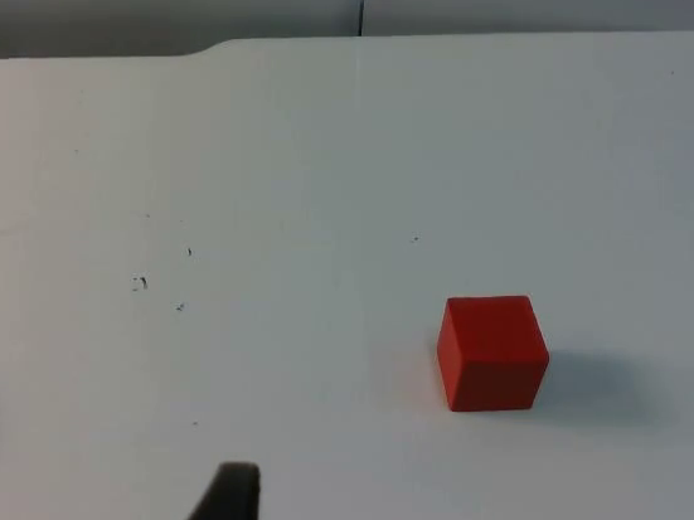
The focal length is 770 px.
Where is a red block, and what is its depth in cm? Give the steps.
Pixel: (490, 348)
Edge pixels: (491, 298), (494, 410)
Span in pixels = sqrt((494 - 491)**2 + (410 - 298)**2) = 112 px
Physical span ~ 6.7 cm
Distance = focal length * physical span / span in pixels = 770 * 6.7 / 112 = 46.1 cm
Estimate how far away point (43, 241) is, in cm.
56.9
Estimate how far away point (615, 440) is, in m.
0.450
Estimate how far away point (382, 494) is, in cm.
42.8
